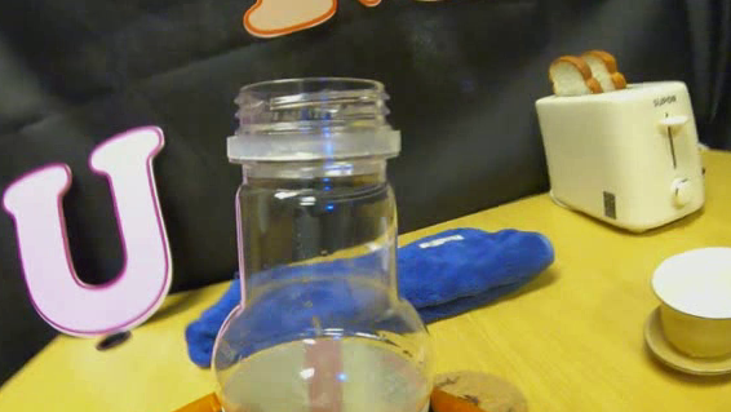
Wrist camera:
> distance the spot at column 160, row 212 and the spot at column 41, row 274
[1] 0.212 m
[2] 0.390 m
[1]
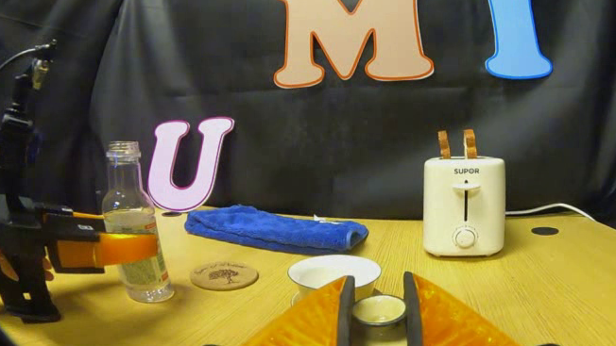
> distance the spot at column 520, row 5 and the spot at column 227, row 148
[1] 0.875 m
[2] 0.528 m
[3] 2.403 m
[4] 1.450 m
[1]
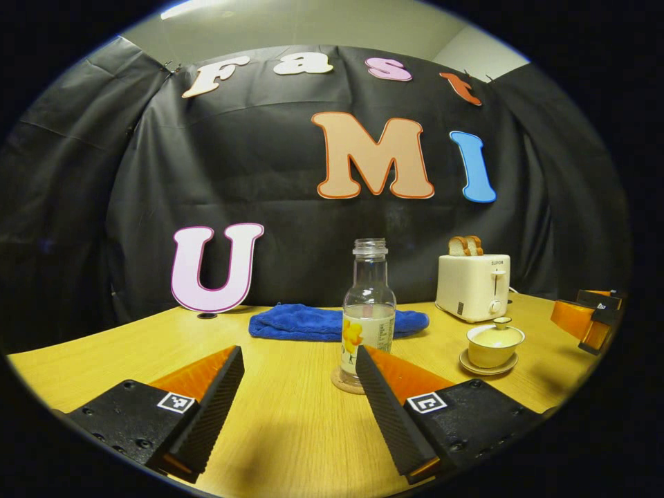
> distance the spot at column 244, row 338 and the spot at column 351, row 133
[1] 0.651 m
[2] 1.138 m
[1]
